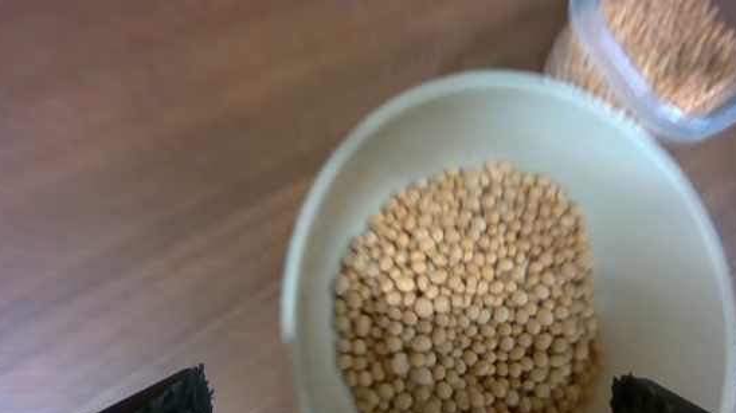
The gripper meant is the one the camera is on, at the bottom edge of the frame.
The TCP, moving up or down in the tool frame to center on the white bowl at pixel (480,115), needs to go 0.041 metres up.
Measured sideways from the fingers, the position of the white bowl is 0.024 metres right.
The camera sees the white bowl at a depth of 0.175 metres.
